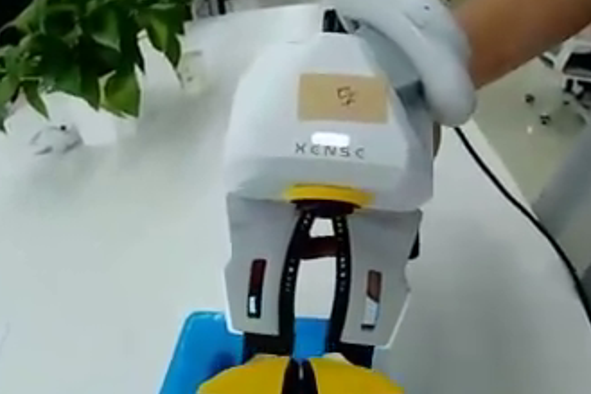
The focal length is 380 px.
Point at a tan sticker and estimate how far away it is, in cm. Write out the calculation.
Location: (327, 96)
Opposite edges: (298, 95), (386, 100)
Apparent size = √((386 − 298)² + (100 − 95)²) = 88 px
Physical size ≈ 2.6 cm
Depth = focal length × physical size ÷ apparent size = 380 × 2.6 ÷ 88 = 11.2 cm
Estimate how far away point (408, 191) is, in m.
0.116
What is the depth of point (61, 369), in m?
0.266
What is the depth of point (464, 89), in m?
0.111
